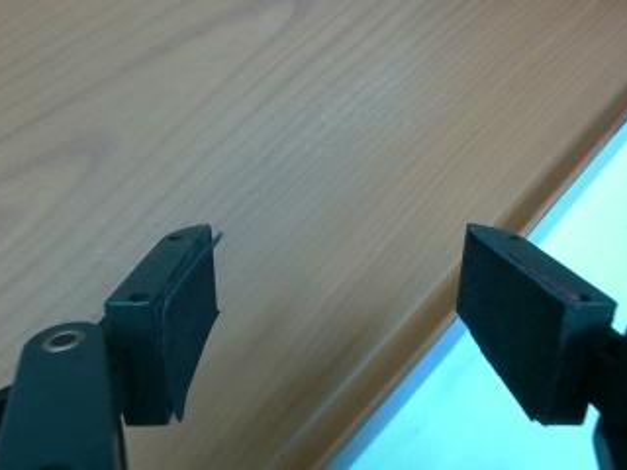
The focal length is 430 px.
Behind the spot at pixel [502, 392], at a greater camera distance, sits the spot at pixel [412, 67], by 34 millimetres.
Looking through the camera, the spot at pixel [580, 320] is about 67 millimetres away.
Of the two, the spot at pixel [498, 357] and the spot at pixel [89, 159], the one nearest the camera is the spot at pixel [498, 357].
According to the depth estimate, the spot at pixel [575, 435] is 126 millimetres from the camera.
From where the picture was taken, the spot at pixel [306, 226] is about 142 millimetres away.
